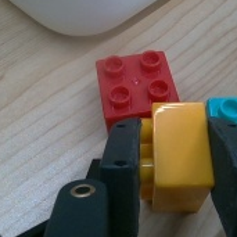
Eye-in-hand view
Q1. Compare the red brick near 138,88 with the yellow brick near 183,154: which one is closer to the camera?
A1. The yellow brick is closer to the camera.

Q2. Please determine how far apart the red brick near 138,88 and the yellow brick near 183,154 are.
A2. Around 0.049 m, point to point.

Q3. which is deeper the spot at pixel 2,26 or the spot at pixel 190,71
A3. the spot at pixel 2,26

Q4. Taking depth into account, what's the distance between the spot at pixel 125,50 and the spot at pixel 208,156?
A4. Just about 0.095 m.

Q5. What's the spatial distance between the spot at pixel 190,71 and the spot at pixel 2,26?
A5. roughly 0.110 m

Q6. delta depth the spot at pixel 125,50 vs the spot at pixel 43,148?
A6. The spot at pixel 125,50 is 0.028 m farther back.

